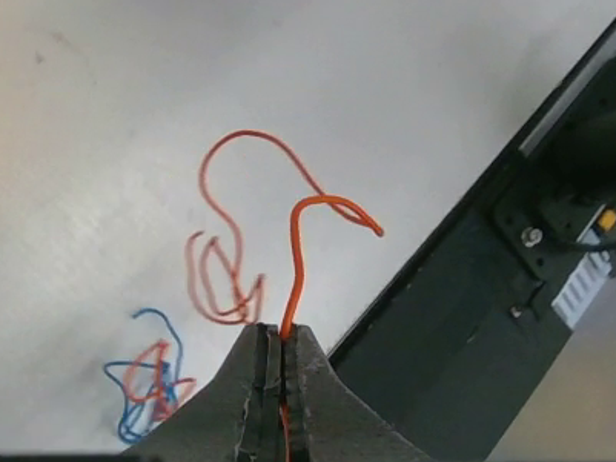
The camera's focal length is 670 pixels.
camera distance: the surface at <5, 270> less than the surface at <433, 191>? Reply YES or NO. -> YES
Tell me the distance from the camera to the surface at <100, 224>. -> The surface at <100, 224> sits about 35.2 centimetres away.
So how far away from us is the surface at <447, 320> in this picture? -> Depth: 44.7 centimetres.
